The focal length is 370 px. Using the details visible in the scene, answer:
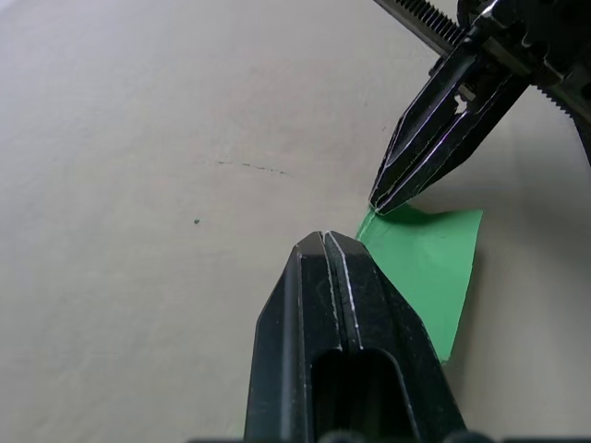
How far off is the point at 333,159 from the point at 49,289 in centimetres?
12.5

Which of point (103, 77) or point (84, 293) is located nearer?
point (84, 293)

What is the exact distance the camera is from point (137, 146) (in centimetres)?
15.7

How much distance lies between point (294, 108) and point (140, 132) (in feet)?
0.249

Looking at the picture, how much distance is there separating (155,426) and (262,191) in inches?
3.65

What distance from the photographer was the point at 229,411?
0.350ft

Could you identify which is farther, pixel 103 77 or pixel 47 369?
pixel 103 77

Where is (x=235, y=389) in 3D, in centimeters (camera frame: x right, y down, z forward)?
(-1.8, 5.2, 11.0)

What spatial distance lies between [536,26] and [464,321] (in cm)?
10.6

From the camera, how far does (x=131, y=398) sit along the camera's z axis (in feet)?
0.341

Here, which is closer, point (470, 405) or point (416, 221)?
point (470, 405)

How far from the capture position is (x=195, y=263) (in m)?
0.132

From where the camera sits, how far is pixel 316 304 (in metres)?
0.064

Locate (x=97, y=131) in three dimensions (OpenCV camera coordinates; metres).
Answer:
(-0.086, -0.038, 0.157)

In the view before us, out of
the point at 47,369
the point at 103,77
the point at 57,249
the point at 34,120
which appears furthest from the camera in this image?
the point at 103,77

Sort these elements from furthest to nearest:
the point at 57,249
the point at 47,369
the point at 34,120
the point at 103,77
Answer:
the point at 103,77, the point at 34,120, the point at 57,249, the point at 47,369

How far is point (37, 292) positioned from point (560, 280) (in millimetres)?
202

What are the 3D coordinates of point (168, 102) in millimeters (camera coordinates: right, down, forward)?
(-61, -56, 174)

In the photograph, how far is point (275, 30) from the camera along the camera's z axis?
8.89 inches

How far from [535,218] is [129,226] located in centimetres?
18.4

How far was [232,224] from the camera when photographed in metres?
0.144

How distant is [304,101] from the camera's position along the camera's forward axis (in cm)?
19.4

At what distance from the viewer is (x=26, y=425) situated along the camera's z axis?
0.315 ft
